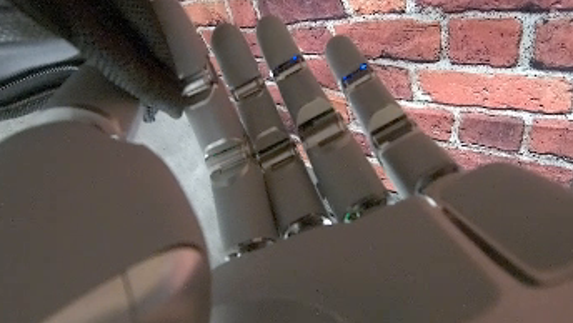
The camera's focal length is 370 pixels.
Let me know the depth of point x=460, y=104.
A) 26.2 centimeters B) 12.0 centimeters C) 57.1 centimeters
C
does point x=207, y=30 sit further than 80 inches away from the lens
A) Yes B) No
B
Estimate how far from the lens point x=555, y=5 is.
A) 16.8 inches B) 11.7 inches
A
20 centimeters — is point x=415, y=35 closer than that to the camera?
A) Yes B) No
B
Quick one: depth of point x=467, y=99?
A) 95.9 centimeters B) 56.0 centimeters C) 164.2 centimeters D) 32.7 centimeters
B
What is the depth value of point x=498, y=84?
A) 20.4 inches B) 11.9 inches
A
